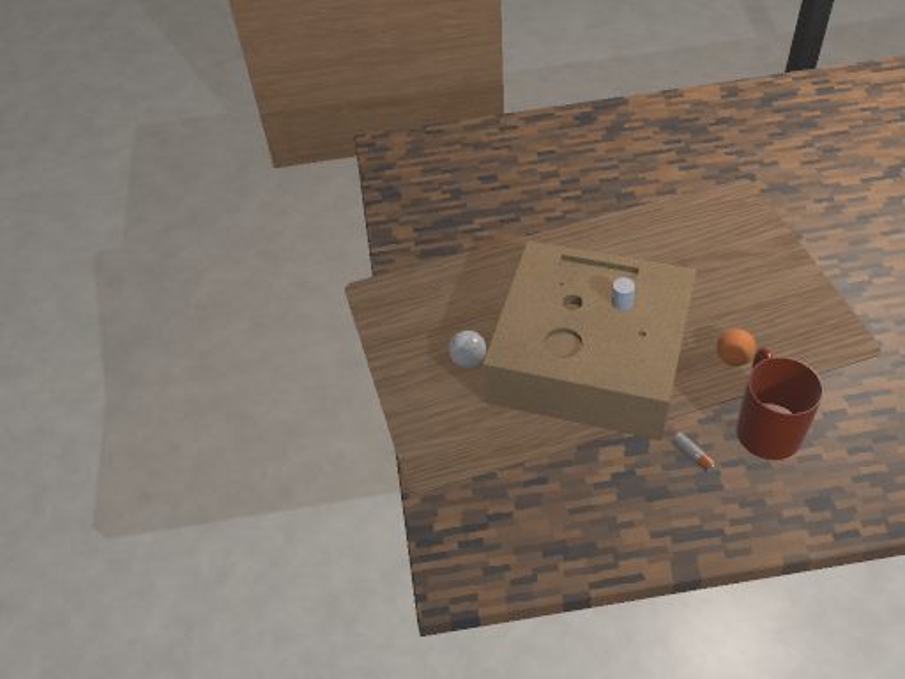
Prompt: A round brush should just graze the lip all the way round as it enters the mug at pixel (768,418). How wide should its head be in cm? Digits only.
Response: 7.0

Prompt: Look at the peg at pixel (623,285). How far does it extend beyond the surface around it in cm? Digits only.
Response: 2.8

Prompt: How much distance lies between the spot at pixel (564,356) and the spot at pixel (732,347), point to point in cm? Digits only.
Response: 19.2

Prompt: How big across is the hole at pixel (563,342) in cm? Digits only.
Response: 4.2

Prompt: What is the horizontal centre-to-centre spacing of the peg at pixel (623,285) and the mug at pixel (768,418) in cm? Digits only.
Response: 19.9

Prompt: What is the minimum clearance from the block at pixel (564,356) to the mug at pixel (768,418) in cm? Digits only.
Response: 7.3

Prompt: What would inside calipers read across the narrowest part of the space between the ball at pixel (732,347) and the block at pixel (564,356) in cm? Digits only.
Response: 3.9

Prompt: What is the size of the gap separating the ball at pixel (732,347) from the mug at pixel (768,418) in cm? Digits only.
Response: 1.8

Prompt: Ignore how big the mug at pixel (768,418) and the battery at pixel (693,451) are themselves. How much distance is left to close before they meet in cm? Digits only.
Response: 4.0

